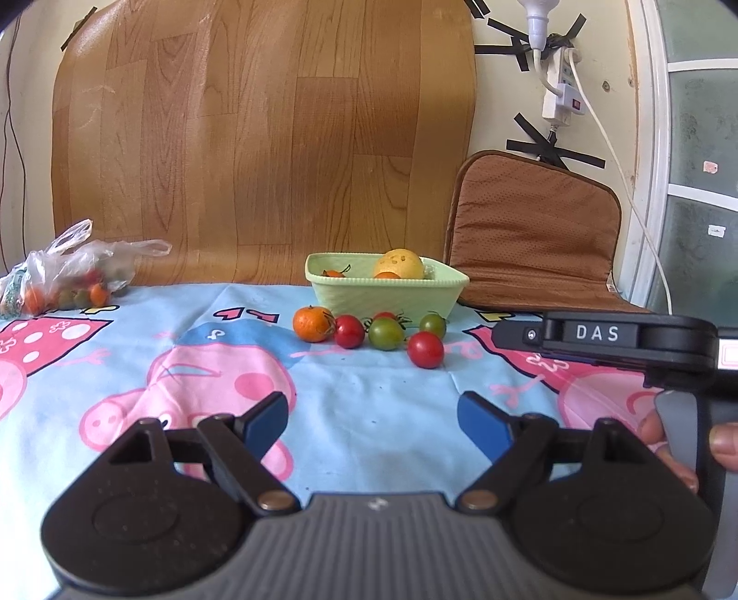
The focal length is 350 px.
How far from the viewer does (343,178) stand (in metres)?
0.483

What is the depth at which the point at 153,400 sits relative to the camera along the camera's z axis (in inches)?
7.76

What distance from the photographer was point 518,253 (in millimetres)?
547

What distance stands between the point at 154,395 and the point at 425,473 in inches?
7.42

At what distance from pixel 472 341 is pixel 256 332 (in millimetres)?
209

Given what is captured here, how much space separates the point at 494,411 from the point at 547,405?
149mm

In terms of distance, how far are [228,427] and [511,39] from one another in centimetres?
66.9

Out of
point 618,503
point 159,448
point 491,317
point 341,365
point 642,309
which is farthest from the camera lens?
point 642,309

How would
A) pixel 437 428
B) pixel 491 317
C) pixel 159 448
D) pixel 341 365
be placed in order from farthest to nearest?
pixel 491 317, pixel 341 365, pixel 437 428, pixel 159 448

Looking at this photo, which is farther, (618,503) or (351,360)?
(351,360)

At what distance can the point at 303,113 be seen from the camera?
0.423m

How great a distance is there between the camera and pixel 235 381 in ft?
0.777

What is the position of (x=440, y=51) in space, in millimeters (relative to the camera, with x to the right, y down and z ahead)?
(95, -405, 403)

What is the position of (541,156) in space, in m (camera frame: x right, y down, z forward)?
(0.284, -0.280, 0.501)

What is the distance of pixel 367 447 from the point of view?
18.9 cm

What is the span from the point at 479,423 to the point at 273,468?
0.368 feet

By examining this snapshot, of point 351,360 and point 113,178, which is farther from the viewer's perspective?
point 113,178

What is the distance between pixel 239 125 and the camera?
1.386 feet

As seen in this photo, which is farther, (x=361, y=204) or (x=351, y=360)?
(x=361, y=204)

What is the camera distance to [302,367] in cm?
26.6

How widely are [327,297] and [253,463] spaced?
263 millimetres

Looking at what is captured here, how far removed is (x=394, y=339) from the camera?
11.68 inches

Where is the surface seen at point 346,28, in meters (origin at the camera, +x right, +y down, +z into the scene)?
(-0.047, -0.434, 0.379)
